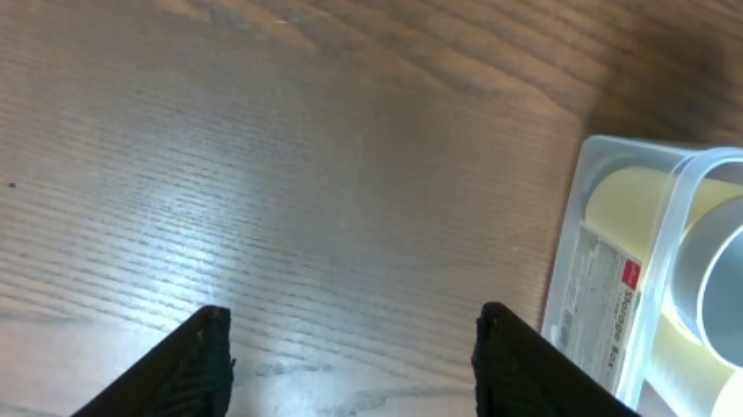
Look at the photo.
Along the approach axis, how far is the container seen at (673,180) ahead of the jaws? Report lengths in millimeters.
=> 124 millimeters
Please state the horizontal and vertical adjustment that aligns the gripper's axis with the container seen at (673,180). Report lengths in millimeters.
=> Right by 142 millimeters, down by 41 millimeters
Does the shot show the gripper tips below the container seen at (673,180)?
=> Yes
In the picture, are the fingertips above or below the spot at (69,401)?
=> Above
